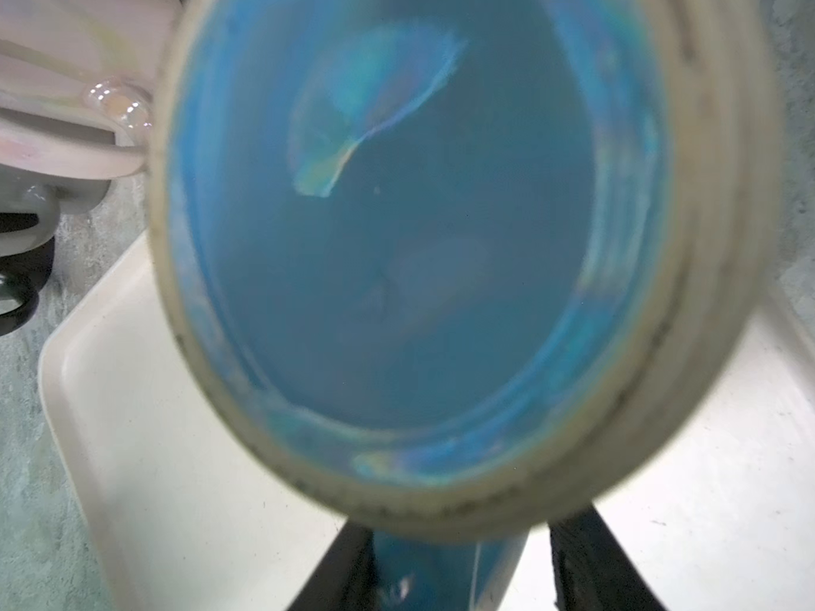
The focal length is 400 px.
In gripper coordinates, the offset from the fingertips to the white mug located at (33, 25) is 17 centimeters left, 10 centimeters up and 12 centimeters forward.
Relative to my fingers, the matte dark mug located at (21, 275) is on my left.
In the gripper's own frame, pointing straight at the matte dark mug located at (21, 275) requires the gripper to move down.
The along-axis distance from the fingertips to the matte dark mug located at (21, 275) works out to 16 centimeters.
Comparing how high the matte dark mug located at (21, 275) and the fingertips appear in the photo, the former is higher.
